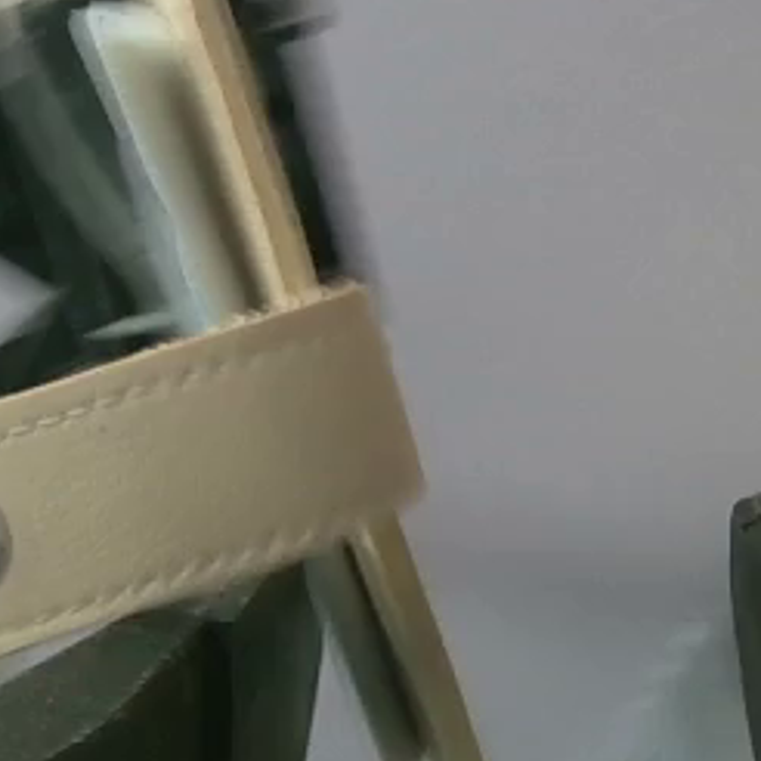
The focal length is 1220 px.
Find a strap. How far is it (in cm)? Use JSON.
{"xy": [150, 481], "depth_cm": 9.9}
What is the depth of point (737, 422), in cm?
73.9
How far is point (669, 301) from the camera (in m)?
0.709
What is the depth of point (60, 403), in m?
0.096
